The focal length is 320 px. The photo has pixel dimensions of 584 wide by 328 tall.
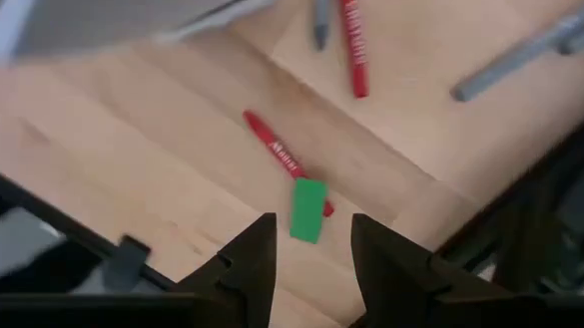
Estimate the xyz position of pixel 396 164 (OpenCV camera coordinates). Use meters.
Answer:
(0.063, 0.000, 0.197)

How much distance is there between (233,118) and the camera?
0.204 metres

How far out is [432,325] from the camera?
0.196 ft

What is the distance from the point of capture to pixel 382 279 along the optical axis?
80 mm

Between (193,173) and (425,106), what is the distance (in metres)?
0.154

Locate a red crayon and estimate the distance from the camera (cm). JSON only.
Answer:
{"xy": [277, 153], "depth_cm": 20.4}

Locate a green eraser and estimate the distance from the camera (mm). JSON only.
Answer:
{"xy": [309, 208], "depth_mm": 209}

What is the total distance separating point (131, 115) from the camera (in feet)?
0.699

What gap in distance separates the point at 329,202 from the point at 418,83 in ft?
0.295

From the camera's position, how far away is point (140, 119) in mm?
213

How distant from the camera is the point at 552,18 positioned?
0.161 m

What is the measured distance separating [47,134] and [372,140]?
0.227 metres

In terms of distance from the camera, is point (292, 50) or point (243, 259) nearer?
point (243, 259)

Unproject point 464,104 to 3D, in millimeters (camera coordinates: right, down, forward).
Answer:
(95, -33, 179)

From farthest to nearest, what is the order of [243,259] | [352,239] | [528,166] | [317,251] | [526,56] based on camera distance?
[317,251], [528,166], [526,56], [352,239], [243,259]

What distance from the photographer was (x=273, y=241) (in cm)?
8.6

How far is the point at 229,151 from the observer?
0.212m

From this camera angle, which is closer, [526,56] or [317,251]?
[526,56]

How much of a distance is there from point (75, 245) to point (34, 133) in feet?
0.311
